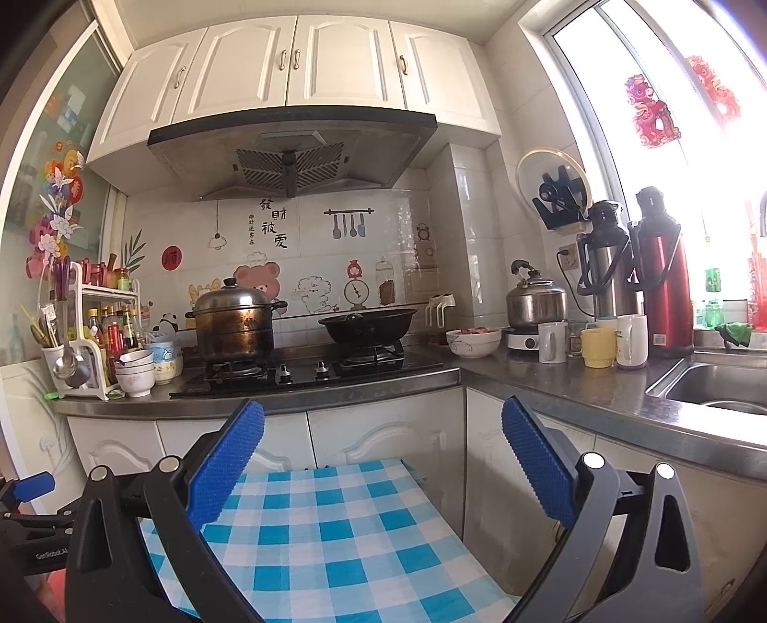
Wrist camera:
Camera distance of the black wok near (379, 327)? Maybe 0.86 meters.
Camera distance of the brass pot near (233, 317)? Maybe 0.75 meters.
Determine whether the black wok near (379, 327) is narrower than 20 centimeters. Yes.
